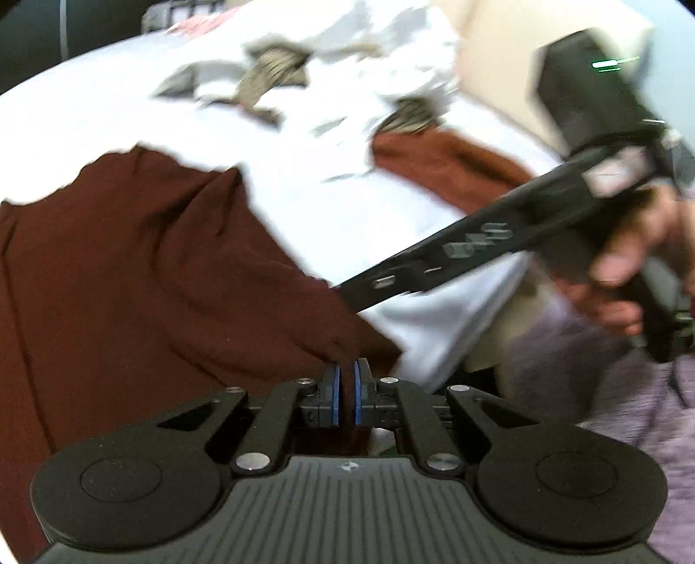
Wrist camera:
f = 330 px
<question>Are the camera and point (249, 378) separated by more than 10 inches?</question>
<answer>no</answer>
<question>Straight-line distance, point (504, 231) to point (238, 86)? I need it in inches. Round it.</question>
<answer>19 inches</answer>
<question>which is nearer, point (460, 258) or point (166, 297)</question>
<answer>point (460, 258)</answer>
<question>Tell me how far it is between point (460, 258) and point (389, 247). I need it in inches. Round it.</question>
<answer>7 inches</answer>
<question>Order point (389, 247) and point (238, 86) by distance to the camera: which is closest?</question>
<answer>point (389, 247)</answer>
